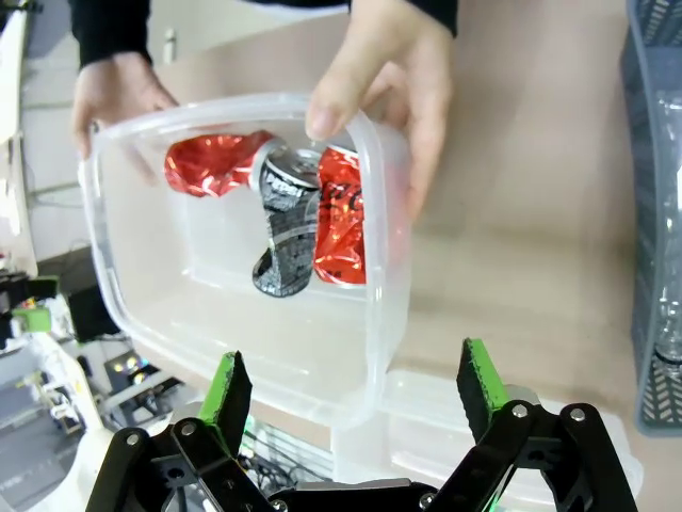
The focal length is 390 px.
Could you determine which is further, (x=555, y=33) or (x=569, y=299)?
(x=569, y=299)

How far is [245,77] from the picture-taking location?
0.451 meters

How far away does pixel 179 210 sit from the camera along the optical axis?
0.433m

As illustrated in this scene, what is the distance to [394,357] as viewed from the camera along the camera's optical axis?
445 millimetres

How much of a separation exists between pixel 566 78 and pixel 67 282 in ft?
7.009

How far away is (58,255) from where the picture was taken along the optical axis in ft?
7.516

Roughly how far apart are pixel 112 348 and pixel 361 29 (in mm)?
3185

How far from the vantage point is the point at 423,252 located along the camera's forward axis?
0.392 metres

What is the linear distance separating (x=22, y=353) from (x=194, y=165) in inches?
115.95

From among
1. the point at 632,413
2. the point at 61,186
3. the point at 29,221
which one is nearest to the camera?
the point at 632,413

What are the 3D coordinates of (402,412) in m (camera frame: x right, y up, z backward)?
(0.077, -0.187, -0.462)

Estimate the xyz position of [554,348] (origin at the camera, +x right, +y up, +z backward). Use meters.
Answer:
(0.214, -0.084, -0.343)

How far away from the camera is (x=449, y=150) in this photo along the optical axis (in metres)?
0.351

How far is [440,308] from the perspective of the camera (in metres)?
0.399

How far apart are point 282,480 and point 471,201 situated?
0.836 m

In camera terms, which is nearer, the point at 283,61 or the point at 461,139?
the point at 461,139

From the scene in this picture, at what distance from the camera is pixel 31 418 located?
3269mm

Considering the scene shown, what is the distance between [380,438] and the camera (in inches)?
19.31

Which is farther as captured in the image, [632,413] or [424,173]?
[632,413]

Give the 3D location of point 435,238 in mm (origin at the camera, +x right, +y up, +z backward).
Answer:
(94, 26, -383)

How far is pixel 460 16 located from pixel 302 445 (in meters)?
0.848

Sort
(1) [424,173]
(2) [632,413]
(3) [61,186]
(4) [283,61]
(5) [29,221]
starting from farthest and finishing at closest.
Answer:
(3) [61,186] > (5) [29,221] > (4) [283,61] > (2) [632,413] > (1) [424,173]

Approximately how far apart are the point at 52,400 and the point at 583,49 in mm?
2538
